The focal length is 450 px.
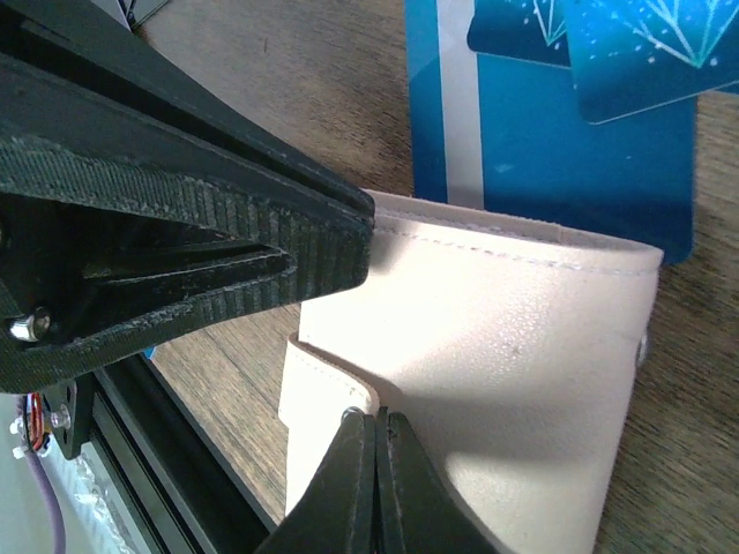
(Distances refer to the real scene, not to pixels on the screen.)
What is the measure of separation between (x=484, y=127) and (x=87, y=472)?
304mm

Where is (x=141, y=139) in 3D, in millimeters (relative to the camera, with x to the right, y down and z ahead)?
(-34, -21, 68)

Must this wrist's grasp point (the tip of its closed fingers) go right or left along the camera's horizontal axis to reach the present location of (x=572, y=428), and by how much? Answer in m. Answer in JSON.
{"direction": "right", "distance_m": 0.032}

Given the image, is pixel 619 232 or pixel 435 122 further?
pixel 435 122

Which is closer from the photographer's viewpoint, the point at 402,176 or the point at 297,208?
the point at 297,208

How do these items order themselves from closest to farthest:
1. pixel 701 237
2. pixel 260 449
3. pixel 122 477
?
pixel 701 237 → pixel 260 449 → pixel 122 477

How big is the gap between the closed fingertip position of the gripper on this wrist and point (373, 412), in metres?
0.006

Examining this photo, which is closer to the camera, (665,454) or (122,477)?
(665,454)

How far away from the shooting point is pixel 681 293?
2.96 inches

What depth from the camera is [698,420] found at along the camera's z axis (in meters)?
0.076

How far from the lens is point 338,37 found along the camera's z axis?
11.7cm

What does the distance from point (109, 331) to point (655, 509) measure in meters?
0.108

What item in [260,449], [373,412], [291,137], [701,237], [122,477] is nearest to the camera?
[701,237]

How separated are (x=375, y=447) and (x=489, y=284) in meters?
0.035

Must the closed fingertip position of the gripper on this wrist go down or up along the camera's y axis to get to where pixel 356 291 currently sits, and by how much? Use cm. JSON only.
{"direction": "up", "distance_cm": 3.1}

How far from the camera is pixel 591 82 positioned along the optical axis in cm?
7.9

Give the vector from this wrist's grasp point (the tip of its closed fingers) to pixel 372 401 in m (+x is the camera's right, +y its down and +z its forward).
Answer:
(0.000, -0.008, 0.001)

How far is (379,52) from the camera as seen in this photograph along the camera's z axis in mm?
109

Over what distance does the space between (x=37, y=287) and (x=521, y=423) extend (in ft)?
0.294

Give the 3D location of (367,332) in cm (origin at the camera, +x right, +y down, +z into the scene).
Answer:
(0.0, 1.3, 10.1)

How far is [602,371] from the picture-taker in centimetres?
7.0

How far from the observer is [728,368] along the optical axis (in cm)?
7.2

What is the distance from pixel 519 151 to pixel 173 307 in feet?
0.246

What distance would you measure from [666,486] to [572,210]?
0.172ft

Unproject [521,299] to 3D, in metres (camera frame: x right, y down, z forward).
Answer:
(0.026, 0.004, 0.075)

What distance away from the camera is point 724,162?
70mm

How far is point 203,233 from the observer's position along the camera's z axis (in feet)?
0.336
